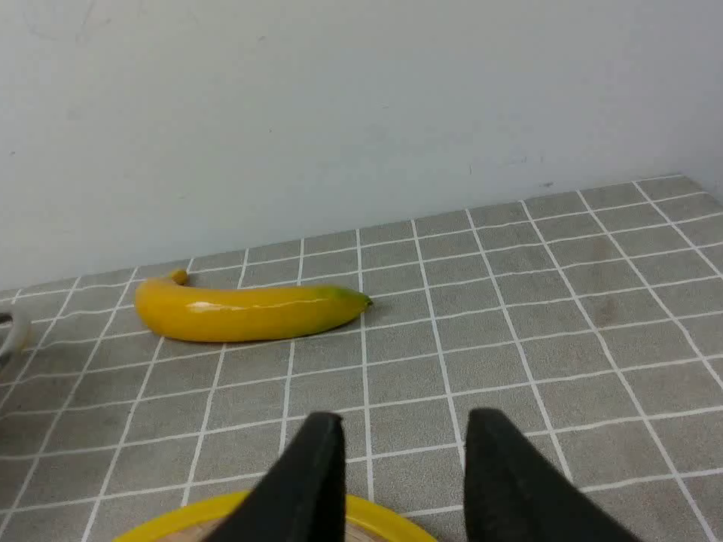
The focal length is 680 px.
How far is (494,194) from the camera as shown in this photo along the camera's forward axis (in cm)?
59.9

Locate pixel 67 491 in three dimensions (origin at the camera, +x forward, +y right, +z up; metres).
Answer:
(0.371, -0.158, -0.119)

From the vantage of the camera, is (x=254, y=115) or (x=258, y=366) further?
(x=254, y=115)

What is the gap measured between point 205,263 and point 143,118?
0.129m

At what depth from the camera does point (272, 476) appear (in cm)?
9.1

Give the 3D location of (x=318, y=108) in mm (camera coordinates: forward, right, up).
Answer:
(548, -34, 130)

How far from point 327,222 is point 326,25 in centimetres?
16.6

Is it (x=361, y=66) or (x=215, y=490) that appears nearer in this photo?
(x=215, y=490)

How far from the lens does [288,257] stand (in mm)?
579

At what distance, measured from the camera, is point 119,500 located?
35.9 centimetres

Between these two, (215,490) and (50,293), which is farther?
(50,293)

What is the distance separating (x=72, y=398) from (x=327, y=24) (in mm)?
319

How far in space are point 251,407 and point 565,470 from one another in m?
0.184

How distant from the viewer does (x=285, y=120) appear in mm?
552

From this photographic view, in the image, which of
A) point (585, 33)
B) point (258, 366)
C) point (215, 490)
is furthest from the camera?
point (585, 33)

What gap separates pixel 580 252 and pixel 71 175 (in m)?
0.410

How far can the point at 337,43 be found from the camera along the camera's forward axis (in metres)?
0.522

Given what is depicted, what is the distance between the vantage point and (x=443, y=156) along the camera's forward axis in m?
0.576

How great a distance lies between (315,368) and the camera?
0.432 metres

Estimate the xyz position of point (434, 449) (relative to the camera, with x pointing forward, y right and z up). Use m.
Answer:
(0.352, 0.038, -0.093)

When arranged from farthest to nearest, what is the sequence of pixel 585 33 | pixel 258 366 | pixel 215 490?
pixel 585 33 → pixel 258 366 → pixel 215 490

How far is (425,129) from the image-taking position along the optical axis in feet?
1.849

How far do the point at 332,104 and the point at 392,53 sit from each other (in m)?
0.061
